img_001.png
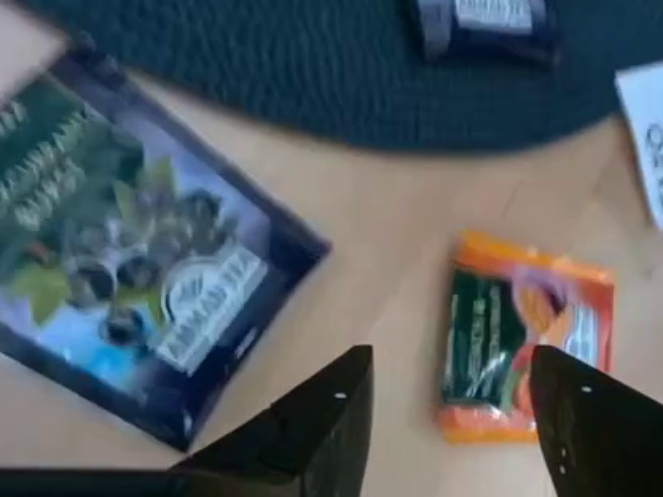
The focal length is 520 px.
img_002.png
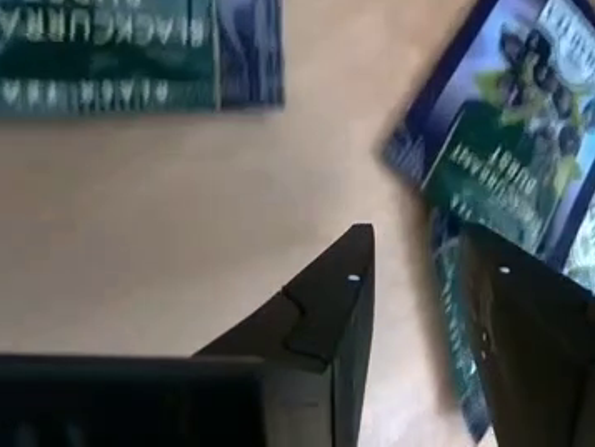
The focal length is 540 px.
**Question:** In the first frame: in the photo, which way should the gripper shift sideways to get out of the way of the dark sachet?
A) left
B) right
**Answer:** B

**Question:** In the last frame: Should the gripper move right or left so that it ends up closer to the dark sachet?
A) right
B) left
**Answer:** A

